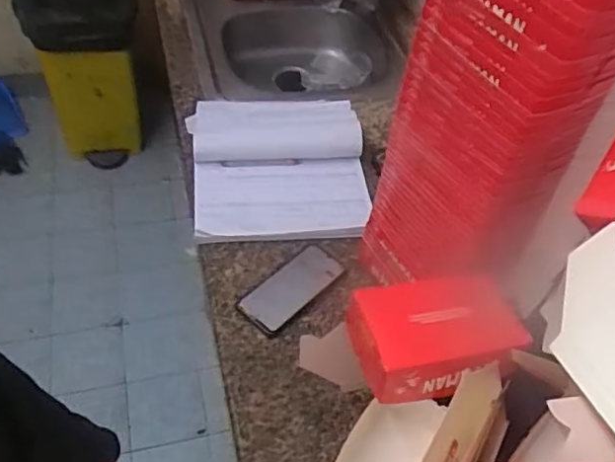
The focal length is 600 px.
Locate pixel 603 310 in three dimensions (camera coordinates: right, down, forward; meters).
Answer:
(0.248, 0.066, 0.499)

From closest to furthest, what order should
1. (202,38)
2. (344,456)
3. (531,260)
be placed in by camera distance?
(344,456) < (531,260) < (202,38)

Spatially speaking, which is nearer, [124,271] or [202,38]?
[202,38]

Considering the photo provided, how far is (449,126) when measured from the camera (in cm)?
68.6

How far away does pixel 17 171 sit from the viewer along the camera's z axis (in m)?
2.289

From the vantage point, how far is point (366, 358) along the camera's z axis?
668 mm

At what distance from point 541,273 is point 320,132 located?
1.709 ft

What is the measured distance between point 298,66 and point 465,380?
121.5cm

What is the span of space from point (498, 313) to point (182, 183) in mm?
1763

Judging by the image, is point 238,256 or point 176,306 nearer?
point 238,256

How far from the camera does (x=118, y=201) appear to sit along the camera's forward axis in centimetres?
222.7

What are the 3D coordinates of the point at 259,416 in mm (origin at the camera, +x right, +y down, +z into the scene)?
(-63, 240, 783)

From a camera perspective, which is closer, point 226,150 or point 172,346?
point 226,150

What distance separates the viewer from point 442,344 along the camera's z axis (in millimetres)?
652

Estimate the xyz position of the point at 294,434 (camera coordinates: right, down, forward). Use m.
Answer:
(-0.016, 0.260, 0.768)

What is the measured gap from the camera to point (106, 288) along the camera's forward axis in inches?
78.62

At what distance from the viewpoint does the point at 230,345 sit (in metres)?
0.859

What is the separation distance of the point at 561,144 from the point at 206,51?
3.295ft

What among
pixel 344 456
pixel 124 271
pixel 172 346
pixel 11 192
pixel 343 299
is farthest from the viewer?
pixel 11 192

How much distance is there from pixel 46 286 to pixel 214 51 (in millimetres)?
1050

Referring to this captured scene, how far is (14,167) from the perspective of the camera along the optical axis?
2.290 meters

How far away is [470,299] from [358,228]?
0.336 meters

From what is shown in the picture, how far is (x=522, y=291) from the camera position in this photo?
0.790 metres
